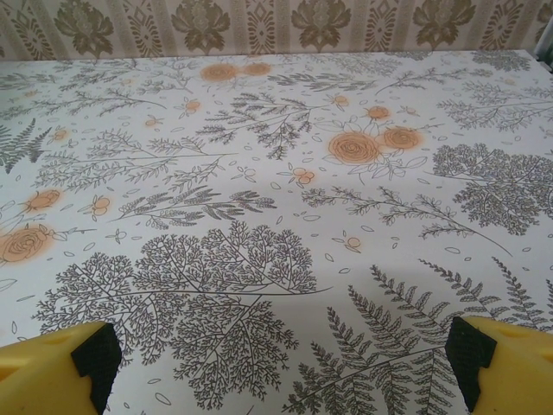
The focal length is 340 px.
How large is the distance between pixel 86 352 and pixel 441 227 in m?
0.20

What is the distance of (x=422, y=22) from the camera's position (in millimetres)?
388

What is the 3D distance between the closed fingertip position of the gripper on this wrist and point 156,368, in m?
0.10

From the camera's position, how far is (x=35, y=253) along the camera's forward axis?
8.27 inches

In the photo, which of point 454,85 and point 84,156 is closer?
point 84,156

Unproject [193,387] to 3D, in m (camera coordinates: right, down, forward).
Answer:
(-0.040, 0.084, 0.157)

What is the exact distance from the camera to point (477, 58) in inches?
14.29

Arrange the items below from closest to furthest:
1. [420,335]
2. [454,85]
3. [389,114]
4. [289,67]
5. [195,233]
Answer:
[420,335] < [195,233] < [389,114] < [454,85] < [289,67]

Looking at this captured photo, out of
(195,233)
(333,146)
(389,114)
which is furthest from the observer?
(389,114)

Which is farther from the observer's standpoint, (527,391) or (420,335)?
(420,335)

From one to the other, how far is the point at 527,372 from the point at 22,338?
21.6 centimetres

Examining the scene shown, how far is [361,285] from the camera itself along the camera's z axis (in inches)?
7.44

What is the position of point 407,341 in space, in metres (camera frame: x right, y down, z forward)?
(0.064, 0.067, 0.168)

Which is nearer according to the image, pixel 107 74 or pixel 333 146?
pixel 333 146

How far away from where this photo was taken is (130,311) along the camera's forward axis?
0.599 ft

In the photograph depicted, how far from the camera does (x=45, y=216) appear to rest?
231mm

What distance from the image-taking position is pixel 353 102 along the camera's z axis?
0.31 metres

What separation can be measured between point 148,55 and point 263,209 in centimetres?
31.4

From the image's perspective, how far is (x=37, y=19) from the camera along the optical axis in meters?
0.40

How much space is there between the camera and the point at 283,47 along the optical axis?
41.2 cm

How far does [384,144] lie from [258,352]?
0.19 m

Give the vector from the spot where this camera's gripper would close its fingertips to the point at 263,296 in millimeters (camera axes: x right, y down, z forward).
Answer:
(-10, 14, 93)

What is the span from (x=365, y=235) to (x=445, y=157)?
0.10 meters

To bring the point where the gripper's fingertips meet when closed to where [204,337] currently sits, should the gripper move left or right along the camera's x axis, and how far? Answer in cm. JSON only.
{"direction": "left", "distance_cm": 3.9}

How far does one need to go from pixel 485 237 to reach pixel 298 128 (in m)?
0.16

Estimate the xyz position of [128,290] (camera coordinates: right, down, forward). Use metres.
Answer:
(-0.086, 0.048, 0.191)

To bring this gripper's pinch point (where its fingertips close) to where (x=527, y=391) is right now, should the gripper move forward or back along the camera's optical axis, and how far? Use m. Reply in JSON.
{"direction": "back", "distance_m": 0.028}
